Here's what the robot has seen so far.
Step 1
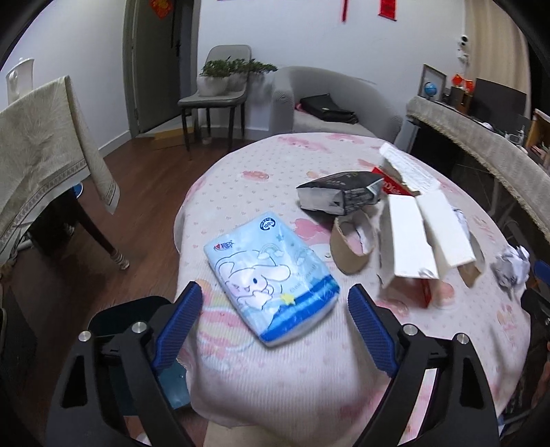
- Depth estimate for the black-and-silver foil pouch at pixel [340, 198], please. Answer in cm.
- About 14.9 centimeters.
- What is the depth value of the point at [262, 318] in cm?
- About 9.9 centimeters.
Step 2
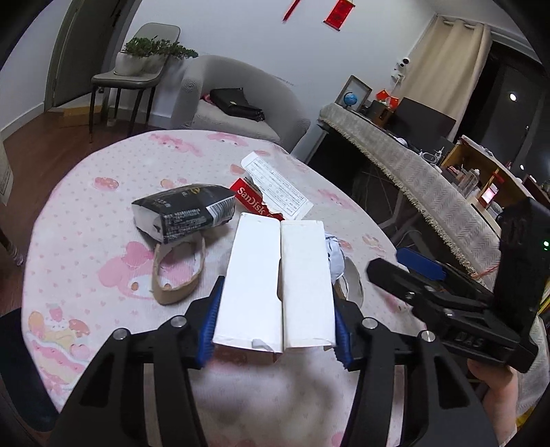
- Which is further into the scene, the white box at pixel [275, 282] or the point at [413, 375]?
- The white box at pixel [275, 282].
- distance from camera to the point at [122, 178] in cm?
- About 17.0 centimeters.
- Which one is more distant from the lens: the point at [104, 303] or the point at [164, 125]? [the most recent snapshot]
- The point at [164, 125].
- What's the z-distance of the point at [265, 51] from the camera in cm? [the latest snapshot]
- About 112.0 centimeters.
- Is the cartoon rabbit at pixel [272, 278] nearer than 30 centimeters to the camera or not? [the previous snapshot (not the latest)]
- Yep.
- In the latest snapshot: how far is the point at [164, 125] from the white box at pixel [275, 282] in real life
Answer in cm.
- About 172.0 centimeters.
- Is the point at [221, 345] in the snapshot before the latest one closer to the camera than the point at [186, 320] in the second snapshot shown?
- Nope.
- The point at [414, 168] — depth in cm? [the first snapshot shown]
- About 17.6 centimeters.
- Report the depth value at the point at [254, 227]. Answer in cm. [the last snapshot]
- About 11.7 centimeters.
